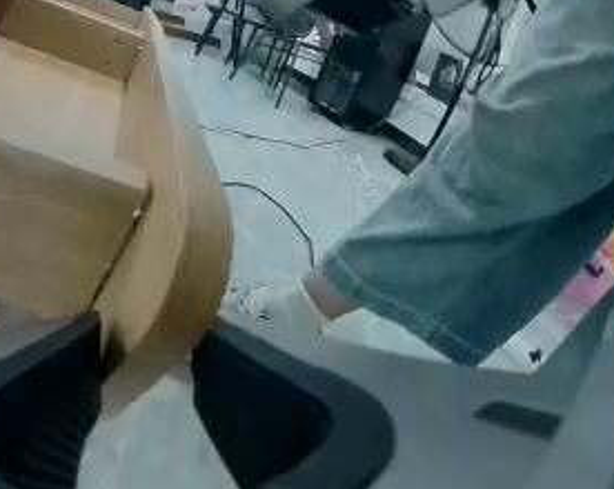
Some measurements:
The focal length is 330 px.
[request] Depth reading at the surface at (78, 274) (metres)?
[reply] 0.10 m
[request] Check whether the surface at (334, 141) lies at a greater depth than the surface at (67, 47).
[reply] yes
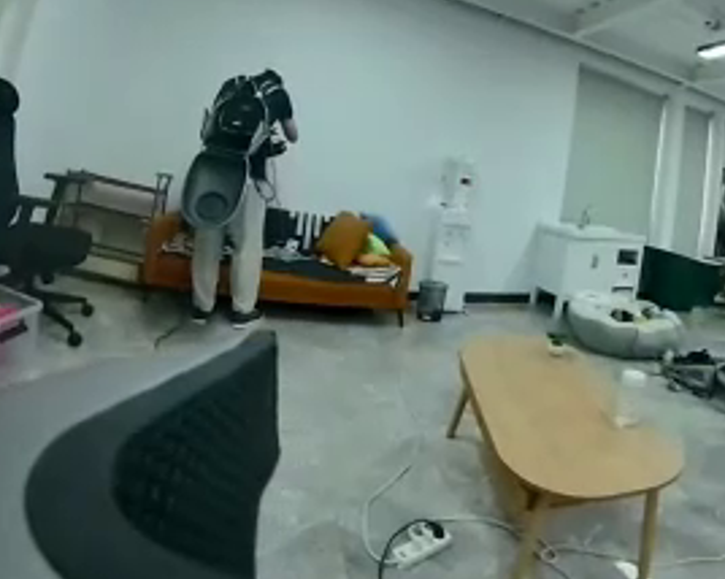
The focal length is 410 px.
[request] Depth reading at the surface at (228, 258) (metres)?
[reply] 2.76 m
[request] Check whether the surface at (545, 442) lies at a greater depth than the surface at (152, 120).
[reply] no
